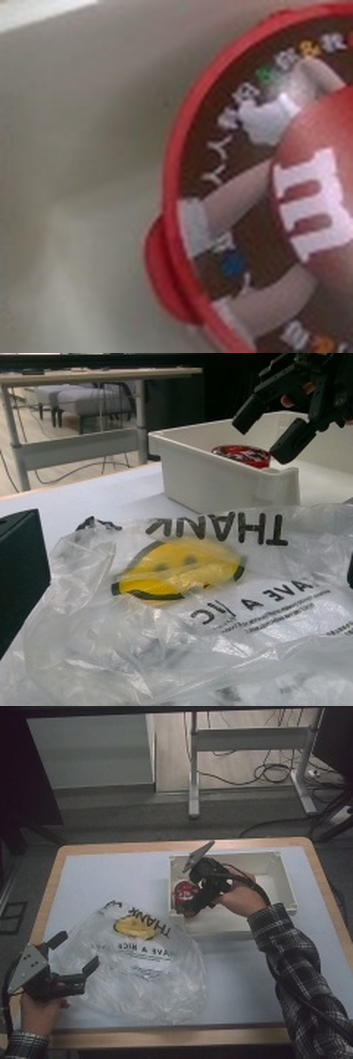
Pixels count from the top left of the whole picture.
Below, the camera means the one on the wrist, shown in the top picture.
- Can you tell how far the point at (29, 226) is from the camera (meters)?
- About 0.176 meters from the camera.
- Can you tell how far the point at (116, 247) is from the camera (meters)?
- About 0.181 meters from the camera.
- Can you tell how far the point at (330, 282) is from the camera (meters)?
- About 0.105 meters from the camera.
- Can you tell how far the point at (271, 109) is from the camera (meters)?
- About 0.112 meters from the camera.
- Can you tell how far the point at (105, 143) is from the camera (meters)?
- About 0.161 meters from the camera.
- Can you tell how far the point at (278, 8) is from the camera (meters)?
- About 0.135 meters from the camera.
